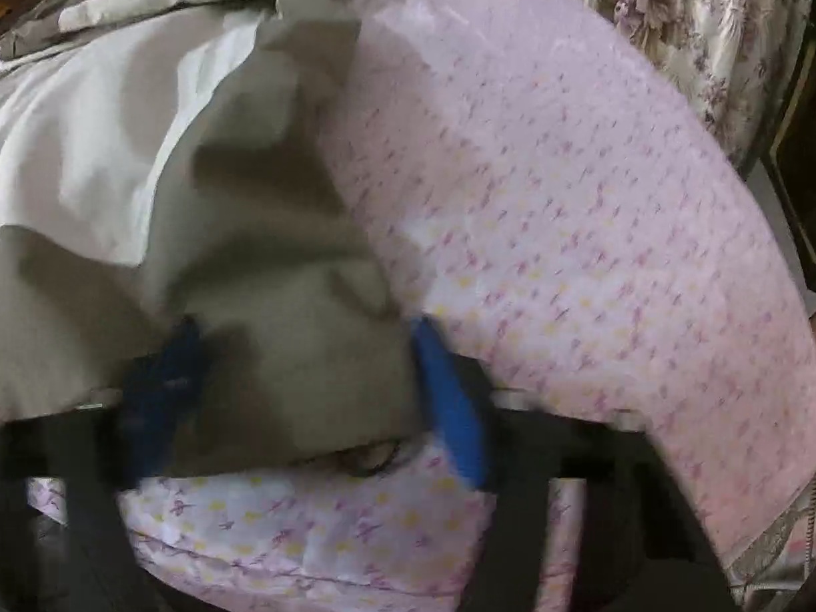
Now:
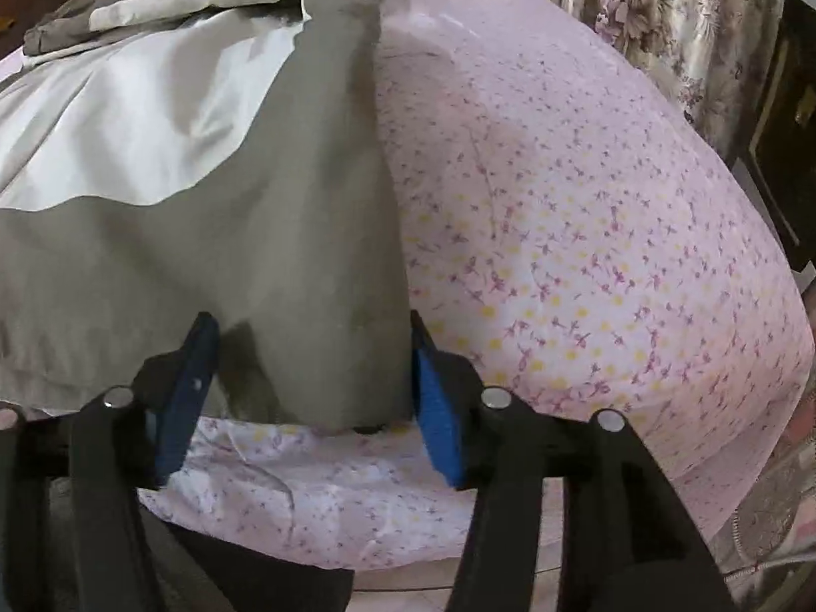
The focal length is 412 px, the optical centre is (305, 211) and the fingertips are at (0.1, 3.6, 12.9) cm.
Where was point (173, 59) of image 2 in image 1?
[134, 63]
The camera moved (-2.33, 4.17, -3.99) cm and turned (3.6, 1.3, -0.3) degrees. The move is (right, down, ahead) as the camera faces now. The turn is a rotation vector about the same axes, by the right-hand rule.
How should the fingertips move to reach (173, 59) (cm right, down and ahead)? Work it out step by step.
In image 1: (134, 63)
Lens distortion: too large to triangulate
Estimated depth ≈ 27.6 cm
Right of the camera ≈ -9.7 cm
Down from the camera ≈ -11.1 cm
Offset = (right, down, depth) - fingertips = (-9.7, -11.1, 27.6) - (0.1, 3.6, 12.9) = (-9.8, -14.7, 14.7) cm
If I closed now, would that point be between the fingertips? no
